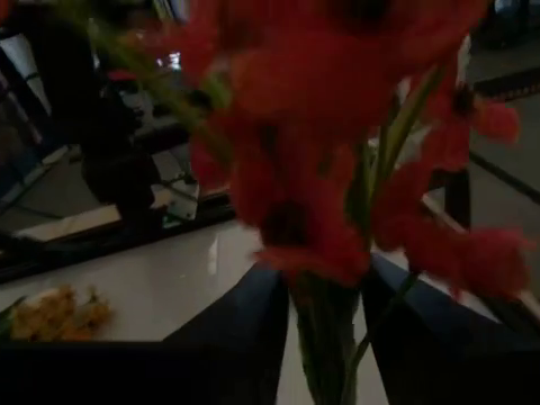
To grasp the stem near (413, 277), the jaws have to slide right.
